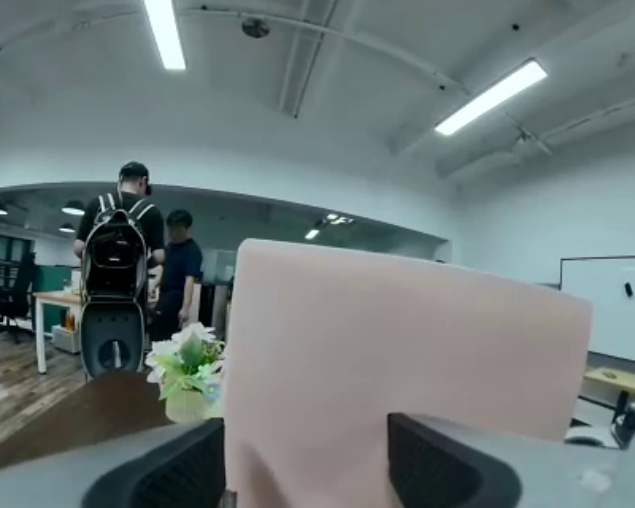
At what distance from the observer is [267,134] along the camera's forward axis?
3012 millimetres

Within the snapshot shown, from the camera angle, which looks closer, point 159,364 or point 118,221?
point 159,364

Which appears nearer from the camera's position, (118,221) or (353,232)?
(118,221)

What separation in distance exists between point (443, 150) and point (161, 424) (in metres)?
4.063

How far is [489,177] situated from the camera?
10.150ft

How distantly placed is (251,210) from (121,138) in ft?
8.369

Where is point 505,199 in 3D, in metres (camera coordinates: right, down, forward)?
(2.480, -0.813, 2.786)

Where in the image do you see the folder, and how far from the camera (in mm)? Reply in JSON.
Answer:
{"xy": [392, 345], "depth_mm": 90}

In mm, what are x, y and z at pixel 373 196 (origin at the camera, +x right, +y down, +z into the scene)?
(773, -808, 3305)

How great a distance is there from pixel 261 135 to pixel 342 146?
3.558 ft

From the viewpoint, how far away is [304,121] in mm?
3157

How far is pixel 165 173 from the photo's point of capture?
2.641 m

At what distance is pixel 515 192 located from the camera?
265.2cm

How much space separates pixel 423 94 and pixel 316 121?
1.397 m

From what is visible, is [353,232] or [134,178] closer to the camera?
[134,178]

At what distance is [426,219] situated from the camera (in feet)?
11.446

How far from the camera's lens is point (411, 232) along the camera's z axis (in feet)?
11.513

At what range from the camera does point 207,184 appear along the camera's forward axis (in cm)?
276.3
